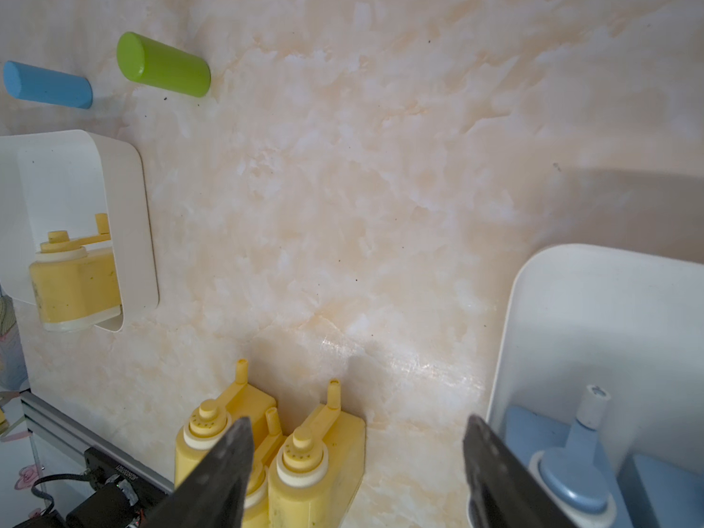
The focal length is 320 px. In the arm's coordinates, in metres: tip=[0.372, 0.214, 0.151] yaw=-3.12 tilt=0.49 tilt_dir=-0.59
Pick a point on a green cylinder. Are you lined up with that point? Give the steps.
Green cylinder: pixel (155, 64)
Going straight down, the gripper lands at: (441, 300)
Gap right in the image: about -0.200 m
Gap up in the image: about 0.151 m
Image right, in the arm's axes = (cos(yaw), sin(yaw)) = (cos(-3.12), sin(-3.12)) = (-1.000, -0.022)
Image up, in the arm's axes = (-sin(yaw), cos(yaw)) = (0.022, -1.000)
Move = gap right * image right + gap up * image up = -0.200 * (-1.000, -0.022) + 0.151 * (0.022, -1.000) = (0.203, -0.147) m
Goal = tip + move = (0.372, 0.214) + (0.203, -0.147) = (0.575, 0.067) m
Length of the move = sqrt(0.203^2 + (-0.147)^2) = 0.251 m
Lined up (within 0.02 m)? 0.251 >= 0.02, so no
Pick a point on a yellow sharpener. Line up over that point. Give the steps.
Yellow sharpener: pixel (73, 273)
Going straight down, the gripper lands at: (441, 300)
Gap right in the image: about -0.311 m
Gap up in the image: about 0.001 m
Image right, in the arm's axes = (cos(yaw), sin(yaw)) = (cos(-3.12), sin(-3.12)) = (-1.000, -0.022)
Image up, in the arm's axes = (-sin(yaw), cos(yaw)) = (0.022, -1.000)
Move = gap right * image right + gap up * image up = -0.311 * (-1.000, -0.022) + 0.001 * (0.022, -1.000) = (0.311, 0.006) m
Goal = tip + move = (0.372, 0.214) + (0.311, 0.006) = (0.683, 0.220) m
Length of the move = sqrt(0.311^2 + 0.006^2) = 0.311 m
Lined up already (within 0.02 m)? 0.311 >= 0.02, so no
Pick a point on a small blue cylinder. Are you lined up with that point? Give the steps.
Small blue cylinder: pixel (32, 84)
Going straight down, the gripper lands at: (441, 300)
Gap right in the image: about -0.369 m
Gap up in the image: about 0.158 m
Image right, in the arm's axes = (cos(yaw), sin(yaw)) = (cos(-3.12), sin(-3.12)) = (-1.000, -0.022)
Image up, in the arm's axes = (-sin(yaw), cos(yaw)) = (0.022, -1.000)
Move = gap right * image right + gap up * image up = -0.369 * (-1.000, -0.022) + 0.158 * (0.022, -1.000) = (0.372, -0.150) m
Goal = tip + move = (0.372, 0.214) + (0.372, -0.150) = (0.744, 0.064) m
Length of the move = sqrt(0.372^2 + (-0.150)^2) = 0.401 m
Lined up (within 0.02 m)? 0.401 >= 0.02, so no
